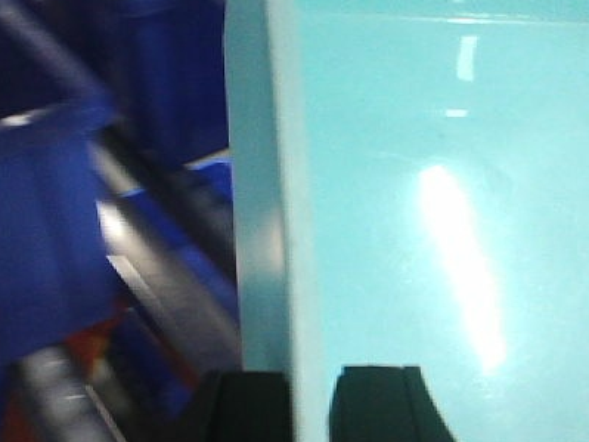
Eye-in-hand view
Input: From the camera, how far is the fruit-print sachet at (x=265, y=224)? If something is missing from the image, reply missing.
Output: missing
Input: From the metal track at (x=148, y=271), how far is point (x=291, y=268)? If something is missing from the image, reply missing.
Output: About 478 mm
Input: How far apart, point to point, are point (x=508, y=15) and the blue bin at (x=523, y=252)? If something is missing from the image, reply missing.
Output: About 82 mm
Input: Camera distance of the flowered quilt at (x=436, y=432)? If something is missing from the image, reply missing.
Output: missing
